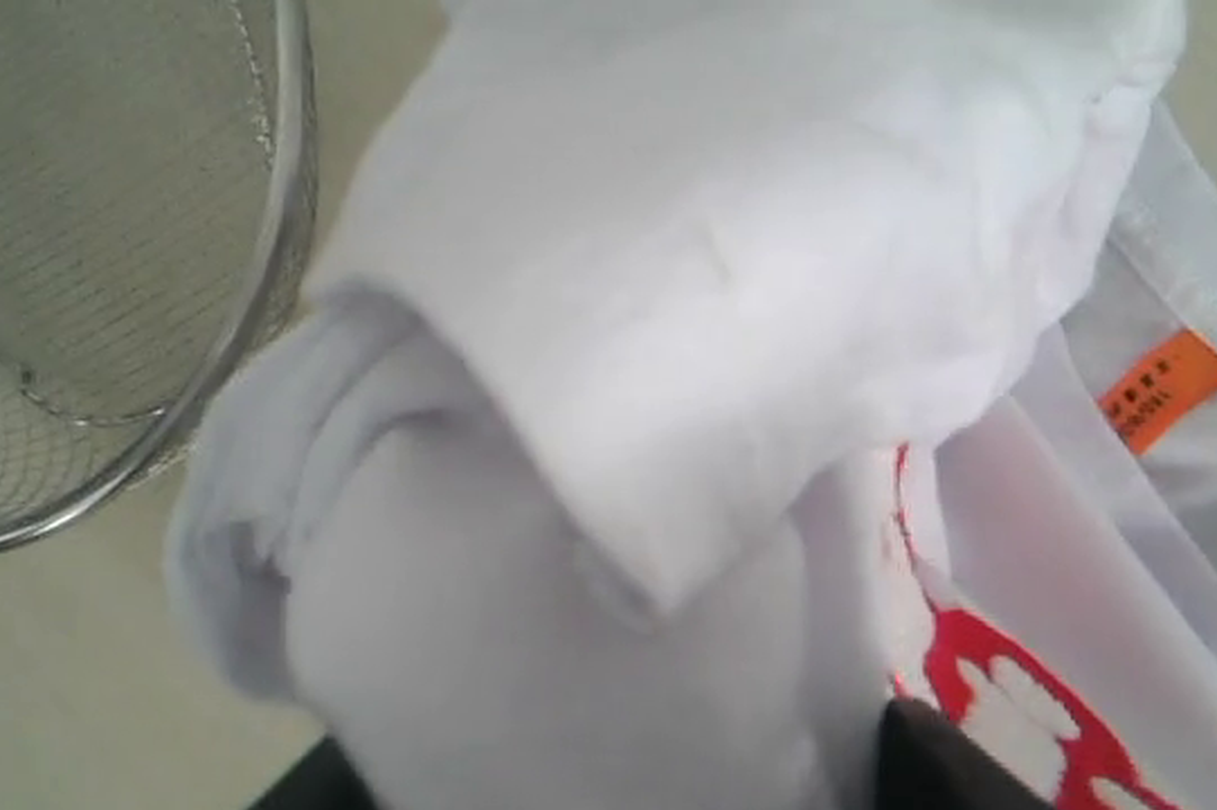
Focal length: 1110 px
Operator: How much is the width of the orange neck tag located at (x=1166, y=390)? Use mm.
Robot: around 16 millimeters
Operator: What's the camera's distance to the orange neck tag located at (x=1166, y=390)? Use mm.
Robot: around 248 millimeters
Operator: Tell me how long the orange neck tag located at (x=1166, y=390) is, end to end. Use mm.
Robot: around 27 millimeters
